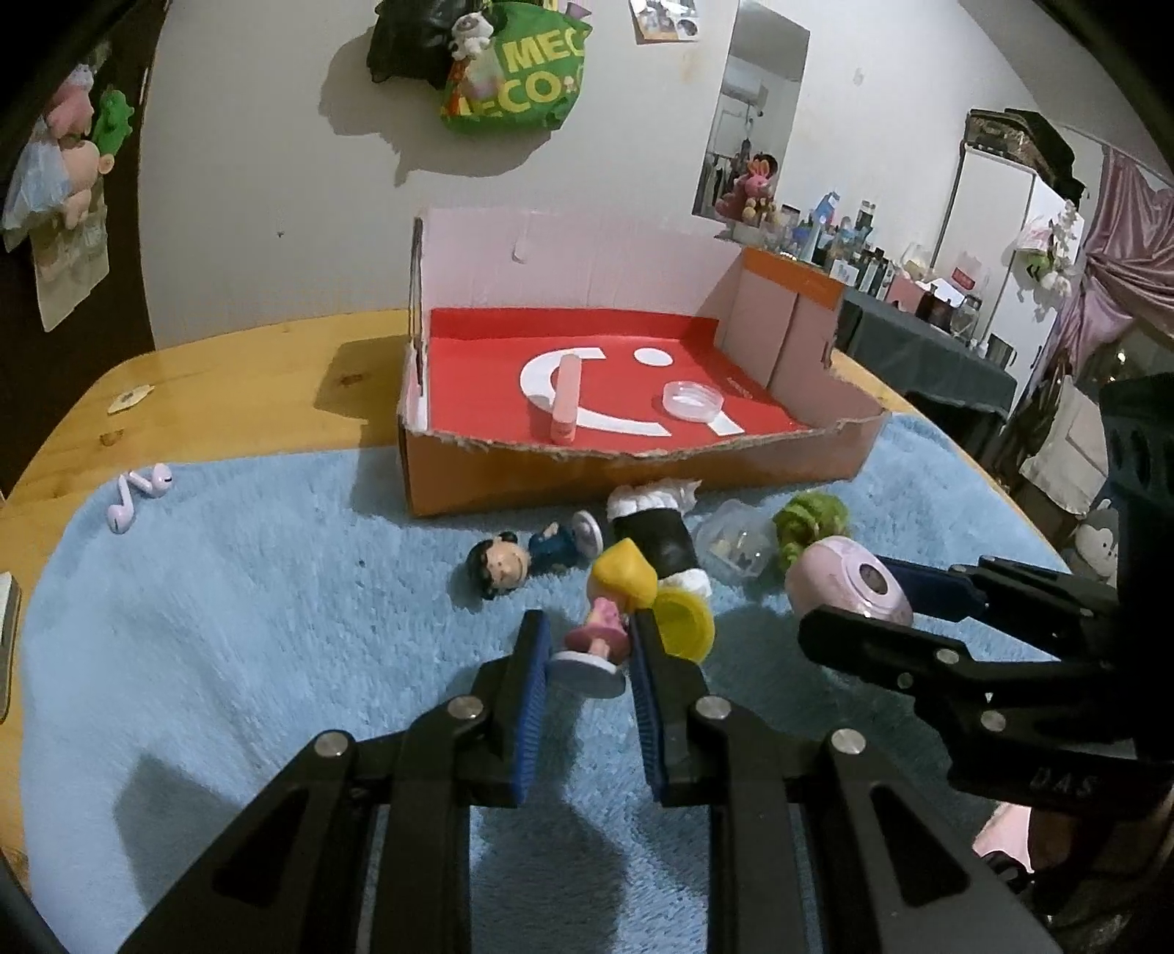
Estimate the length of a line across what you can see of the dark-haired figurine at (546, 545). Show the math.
Actual size ≈ 5.3 cm
Edge pixels: (468, 576), (598, 526)
Apparent size = √((598 - 468)² + (576 - 526)²) = 139 px
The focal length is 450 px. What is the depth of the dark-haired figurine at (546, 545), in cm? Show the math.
Distance = focal length × actual size / apparent size = 450 × 5.3 / 139 = 17.2 cm
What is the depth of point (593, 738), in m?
0.130
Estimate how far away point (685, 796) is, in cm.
6.5
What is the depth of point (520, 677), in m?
0.089
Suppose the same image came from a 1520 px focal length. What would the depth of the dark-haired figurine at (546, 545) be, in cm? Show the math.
Distance = focal length × actual size / apparent size = 1520 × 5.3 / 139 = 58.0 cm
